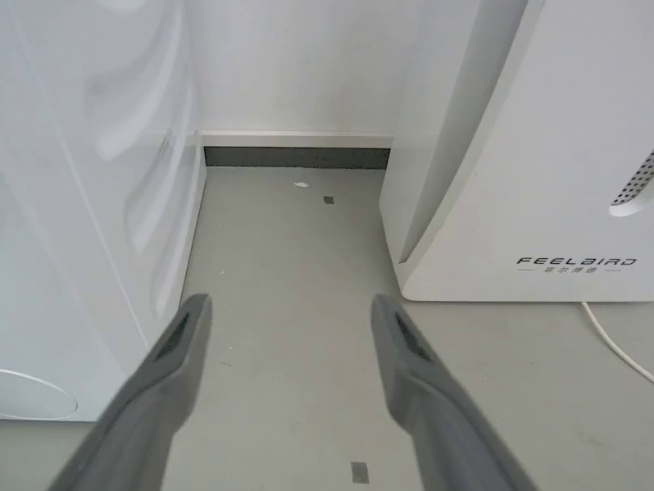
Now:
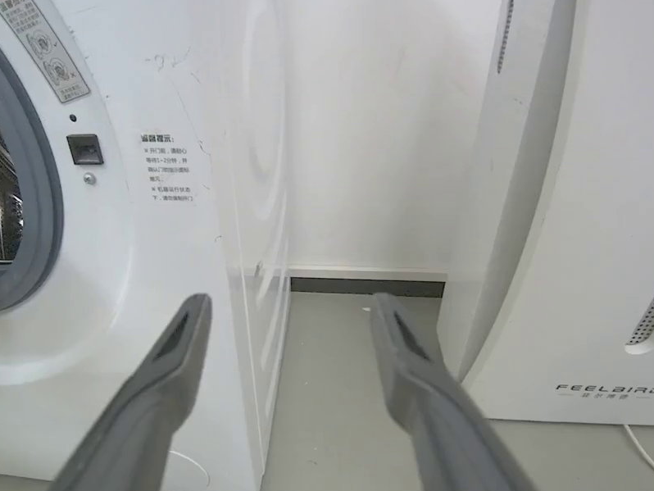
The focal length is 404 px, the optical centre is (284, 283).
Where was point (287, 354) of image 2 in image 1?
[199, 241]
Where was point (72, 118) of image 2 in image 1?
out of view
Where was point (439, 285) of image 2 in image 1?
[383, 153]
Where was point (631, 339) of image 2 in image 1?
[616, 199]
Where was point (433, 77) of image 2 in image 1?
out of view
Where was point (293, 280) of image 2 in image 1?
[208, 150]
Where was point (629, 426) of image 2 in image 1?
[588, 304]
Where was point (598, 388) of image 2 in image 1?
[565, 261]
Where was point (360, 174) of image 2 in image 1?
out of view
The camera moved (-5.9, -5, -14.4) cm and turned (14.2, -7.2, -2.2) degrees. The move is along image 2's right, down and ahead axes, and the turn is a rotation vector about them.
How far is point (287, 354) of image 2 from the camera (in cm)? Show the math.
In image 1: (199, 241)
Lens distortion: small
With the camera's turn undone = (199, 241) rotated by (-14.2, 7.2, 2.2) degrees = (251, 339)
Shift in x = 251 - 287 = -36 px
Pixels from centre = 251 - 284 = -33 px
Depth = (focal length * move right - pixels from centre * move ahead) / shift = (404 * (-5.9) - (-33) * (-14.4)) / (-36) = (-2383.6 - 475.2) / (-36) = -2858.8 / (-36) = 79.4 cm
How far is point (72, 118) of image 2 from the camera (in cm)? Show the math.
In image 1: out of view, so can't triangulate
Estimated depth: about 28.4 cm
